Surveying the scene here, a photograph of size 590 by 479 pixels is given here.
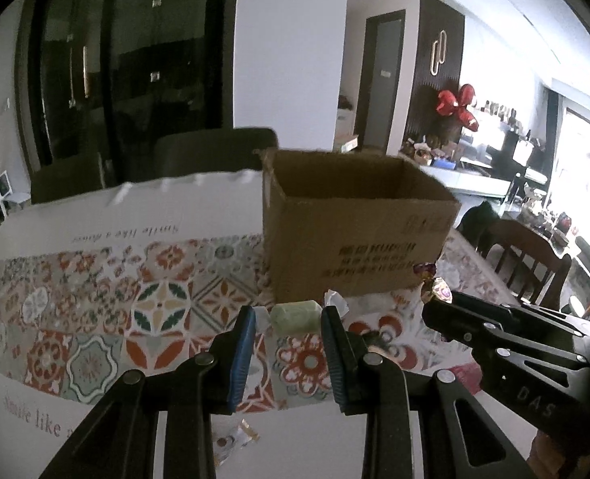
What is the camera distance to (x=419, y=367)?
9.33 inches

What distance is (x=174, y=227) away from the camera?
1.384 feet

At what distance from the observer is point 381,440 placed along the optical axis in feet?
0.138

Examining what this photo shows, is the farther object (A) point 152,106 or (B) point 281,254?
(A) point 152,106

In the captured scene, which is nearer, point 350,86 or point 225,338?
point 225,338

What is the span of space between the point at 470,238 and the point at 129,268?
713 millimetres

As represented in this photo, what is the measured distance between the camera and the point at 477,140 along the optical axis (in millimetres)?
2299

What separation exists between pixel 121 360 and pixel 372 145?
360.0 centimetres

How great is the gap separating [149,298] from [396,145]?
2.721 metres

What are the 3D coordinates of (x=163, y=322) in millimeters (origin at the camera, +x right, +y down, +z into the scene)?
(-163, 101, 263)

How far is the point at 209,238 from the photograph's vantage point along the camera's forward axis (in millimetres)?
402

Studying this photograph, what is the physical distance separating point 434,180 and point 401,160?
75 mm

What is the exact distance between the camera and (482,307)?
0.386 ft

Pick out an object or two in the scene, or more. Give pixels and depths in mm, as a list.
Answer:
- patterned tablecloth (162,299): 290 mm

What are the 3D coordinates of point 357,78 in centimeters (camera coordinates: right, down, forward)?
(88.9, -228.0, 287.9)

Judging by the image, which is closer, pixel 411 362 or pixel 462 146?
pixel 411 362

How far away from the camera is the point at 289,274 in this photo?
0.268 m

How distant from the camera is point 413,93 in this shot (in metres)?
1.959
